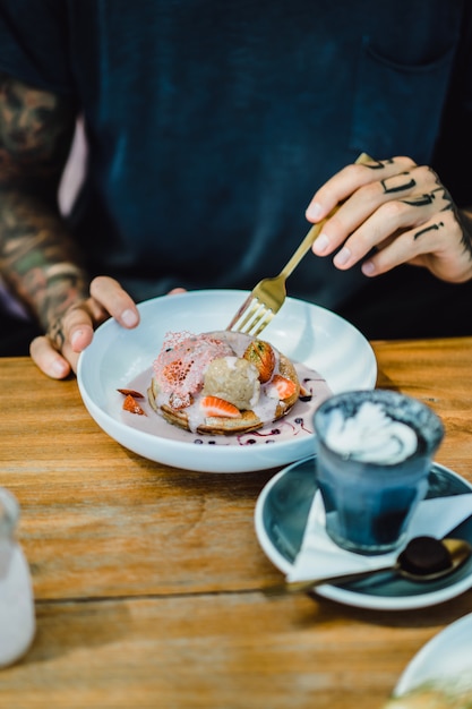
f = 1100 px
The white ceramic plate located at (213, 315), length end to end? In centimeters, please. 23.7
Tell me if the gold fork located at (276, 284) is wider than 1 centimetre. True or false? true
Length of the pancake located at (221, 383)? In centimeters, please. 11.0
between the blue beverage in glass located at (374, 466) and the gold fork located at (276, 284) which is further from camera gold fork
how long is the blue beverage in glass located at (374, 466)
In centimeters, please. 9.8
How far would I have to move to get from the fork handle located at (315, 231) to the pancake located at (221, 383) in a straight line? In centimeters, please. 15.2
